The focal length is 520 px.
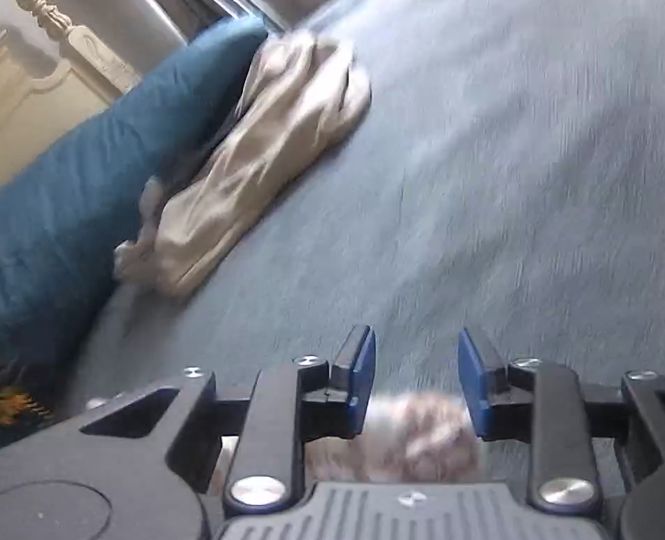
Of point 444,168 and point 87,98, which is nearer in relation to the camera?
point 444,168

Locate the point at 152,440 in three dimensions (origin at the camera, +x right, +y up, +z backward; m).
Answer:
(-0.031, -0.029, -0.081)

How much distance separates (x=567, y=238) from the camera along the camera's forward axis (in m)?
0.285

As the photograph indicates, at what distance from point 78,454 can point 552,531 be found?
0.072 meters

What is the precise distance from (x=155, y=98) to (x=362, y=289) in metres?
0.949

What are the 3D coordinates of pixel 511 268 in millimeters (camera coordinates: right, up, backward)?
(108, 0, -306)

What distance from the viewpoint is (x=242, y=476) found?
75 millimetres

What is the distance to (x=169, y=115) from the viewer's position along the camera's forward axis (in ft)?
3.723

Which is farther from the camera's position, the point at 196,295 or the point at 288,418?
the point at 196,295

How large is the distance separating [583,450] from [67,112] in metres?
2.038

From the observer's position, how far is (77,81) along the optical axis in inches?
68.24

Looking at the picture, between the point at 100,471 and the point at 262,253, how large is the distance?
538mm

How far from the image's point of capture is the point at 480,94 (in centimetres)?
45.9

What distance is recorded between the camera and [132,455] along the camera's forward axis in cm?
7.7

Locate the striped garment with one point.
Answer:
[419,436]

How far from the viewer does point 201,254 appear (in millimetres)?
703

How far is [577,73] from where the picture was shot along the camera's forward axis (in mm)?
364
